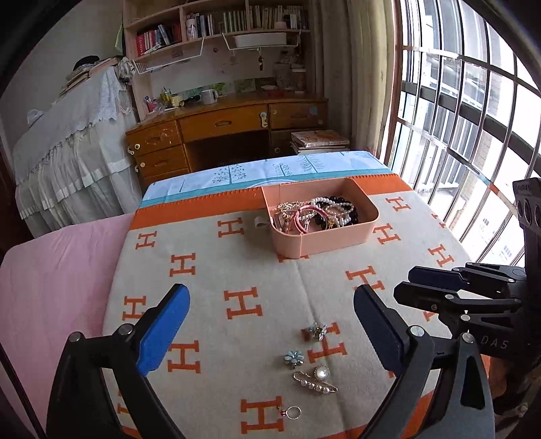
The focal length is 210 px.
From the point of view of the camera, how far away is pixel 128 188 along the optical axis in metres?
1.096

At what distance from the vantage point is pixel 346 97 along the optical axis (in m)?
0.834

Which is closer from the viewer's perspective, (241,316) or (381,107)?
(241,316)

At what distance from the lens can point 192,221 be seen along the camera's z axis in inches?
15.06

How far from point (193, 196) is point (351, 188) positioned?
0.336 metres

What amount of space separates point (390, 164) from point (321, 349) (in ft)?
3.531

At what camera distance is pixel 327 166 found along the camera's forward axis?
503 millimetres

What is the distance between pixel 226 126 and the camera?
3.341 feet

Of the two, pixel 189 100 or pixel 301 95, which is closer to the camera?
pixel 301 95

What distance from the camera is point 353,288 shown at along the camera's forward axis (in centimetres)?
26.1

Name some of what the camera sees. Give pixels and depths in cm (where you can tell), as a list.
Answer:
- pink box (321, 241): 29.1 cm
- barred window (473, 118)
- blue flower brooch (294, 358): 19.3 cm
- pearl bar clip (316, 383): 17.8 cm
- ring (293, 412)
- blanket (237, 270): 29.8 cm

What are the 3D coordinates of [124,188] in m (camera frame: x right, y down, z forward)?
(-0.908, -0.255, 1.058)

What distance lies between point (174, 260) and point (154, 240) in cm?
7.7

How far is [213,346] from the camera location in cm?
21.8

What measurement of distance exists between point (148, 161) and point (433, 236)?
1.355m

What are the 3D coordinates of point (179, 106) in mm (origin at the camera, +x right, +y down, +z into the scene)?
(-618, -851, 1159)

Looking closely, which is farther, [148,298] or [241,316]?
[148,298]

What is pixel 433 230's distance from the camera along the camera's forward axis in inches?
12.50
